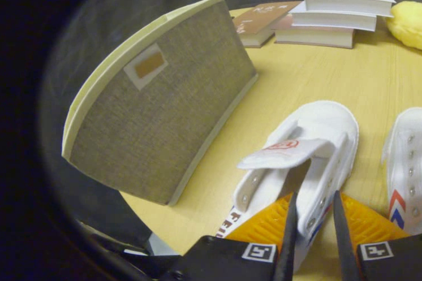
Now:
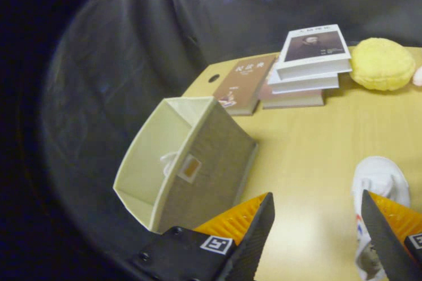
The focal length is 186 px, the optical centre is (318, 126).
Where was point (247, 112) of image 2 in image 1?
[255, 44]
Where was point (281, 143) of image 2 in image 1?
[287, 79]
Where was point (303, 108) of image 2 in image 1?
[326, 47]
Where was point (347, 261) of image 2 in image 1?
hidden
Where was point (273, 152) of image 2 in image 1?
[277, 85]
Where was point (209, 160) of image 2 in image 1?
[180, 66]
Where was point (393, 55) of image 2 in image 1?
out of view
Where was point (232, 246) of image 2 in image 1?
on the gripper
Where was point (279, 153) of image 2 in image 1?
[281, 89]
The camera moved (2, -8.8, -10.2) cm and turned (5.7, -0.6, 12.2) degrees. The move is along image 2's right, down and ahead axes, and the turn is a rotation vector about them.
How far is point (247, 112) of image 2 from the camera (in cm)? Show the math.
Same point in image 1: (255, 44)
Lens distortion: too large to triangulate
Depth ~ 45.5 cm
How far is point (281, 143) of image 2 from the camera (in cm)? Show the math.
Same point in image 1: (287, 79)
Lens distortion: too large to triangulate
Depth ~ 39.1 cm
